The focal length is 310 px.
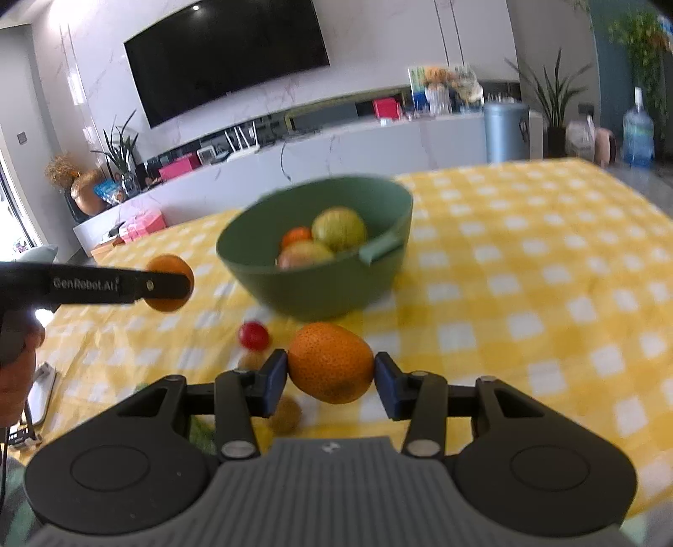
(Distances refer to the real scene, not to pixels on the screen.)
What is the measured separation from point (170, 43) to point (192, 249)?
5.845ft

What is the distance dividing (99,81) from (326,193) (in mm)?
2408

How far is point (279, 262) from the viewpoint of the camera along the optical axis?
29.8cm

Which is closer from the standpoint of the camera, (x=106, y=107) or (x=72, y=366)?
(x=72, y=366)

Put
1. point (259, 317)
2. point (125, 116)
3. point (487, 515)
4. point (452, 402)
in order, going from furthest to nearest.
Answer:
point (125, 116) → point (259, 317) → point (452, 402) → point (487, 515)

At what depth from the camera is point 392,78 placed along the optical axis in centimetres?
155.8

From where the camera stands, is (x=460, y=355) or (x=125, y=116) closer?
(x=460, y=355)

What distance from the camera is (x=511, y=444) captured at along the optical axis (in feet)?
0.170

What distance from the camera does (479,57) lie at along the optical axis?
140.1 cm

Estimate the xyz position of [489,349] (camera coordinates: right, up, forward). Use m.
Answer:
(0.124, -0.052, 0.222)

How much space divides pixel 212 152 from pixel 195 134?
187 mm

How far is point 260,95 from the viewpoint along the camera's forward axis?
1.642 meters

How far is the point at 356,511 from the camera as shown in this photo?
40 millimetres

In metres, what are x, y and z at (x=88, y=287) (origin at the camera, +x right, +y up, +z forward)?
(-0.117, -0.002, 0.119)

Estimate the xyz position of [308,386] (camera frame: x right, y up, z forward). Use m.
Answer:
(-0.010, -0.045, 0.132)

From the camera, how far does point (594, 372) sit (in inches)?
6.73

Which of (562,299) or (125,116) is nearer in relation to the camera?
(562,299)

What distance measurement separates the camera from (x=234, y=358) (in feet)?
0.922

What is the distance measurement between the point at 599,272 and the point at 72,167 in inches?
117.92

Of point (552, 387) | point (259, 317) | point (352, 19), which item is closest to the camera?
point (552, 387)

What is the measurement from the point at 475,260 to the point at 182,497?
1.092 ft

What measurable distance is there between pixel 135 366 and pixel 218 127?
6.254 ft

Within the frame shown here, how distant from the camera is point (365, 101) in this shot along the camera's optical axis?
169.9cm
